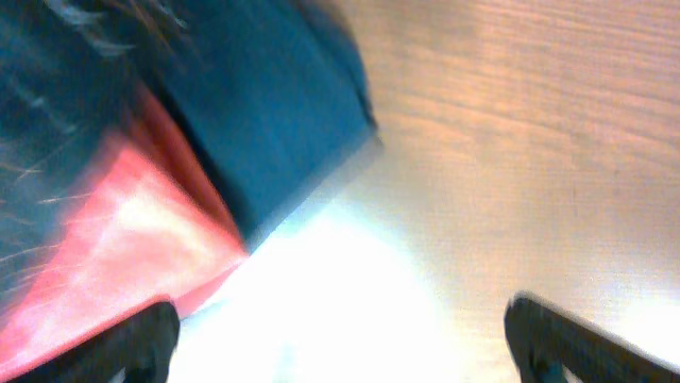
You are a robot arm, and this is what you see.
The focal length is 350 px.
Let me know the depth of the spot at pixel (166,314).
8.8 cm
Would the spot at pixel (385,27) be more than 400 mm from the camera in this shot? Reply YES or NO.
NO
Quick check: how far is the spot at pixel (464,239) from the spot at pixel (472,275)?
3.3 cm
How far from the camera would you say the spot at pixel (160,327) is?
8.5 cm
